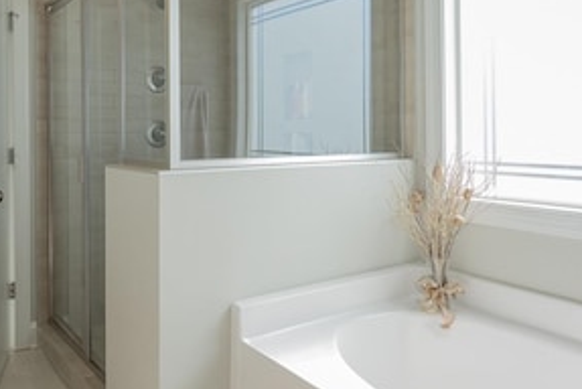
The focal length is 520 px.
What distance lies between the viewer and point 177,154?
1688 millimetres

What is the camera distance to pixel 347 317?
203 cm

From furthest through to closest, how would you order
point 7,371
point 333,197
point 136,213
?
1. point 7,371
2. point 333,197
3. point 136,213

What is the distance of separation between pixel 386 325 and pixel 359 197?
1.61 feet

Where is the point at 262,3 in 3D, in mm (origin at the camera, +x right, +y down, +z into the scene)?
(-130, -846, 2176)

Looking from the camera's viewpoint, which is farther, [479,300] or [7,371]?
[7,371]

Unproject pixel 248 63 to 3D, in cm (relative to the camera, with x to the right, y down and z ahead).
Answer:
(-18, -55, 207)

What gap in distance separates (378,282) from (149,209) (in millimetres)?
994

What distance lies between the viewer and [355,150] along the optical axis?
2252 millimetres

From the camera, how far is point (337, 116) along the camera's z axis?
2.22 meters

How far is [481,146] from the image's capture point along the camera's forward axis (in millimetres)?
2244

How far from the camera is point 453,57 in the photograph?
223 centimetres

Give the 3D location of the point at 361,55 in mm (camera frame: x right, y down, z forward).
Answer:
(307, -633, 2291)

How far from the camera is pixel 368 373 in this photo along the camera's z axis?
2018 mm

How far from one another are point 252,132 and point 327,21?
664 mm

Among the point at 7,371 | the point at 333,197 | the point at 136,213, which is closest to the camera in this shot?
the point at 136,213

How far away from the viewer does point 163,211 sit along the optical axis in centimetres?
163

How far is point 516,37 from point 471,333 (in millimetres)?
1154

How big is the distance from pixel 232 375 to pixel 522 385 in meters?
0.99

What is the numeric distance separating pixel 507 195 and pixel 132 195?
1468 mm

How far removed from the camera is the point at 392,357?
6.83ft

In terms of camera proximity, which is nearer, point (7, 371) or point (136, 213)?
point (136, 213)

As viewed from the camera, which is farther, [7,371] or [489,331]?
[7,371]
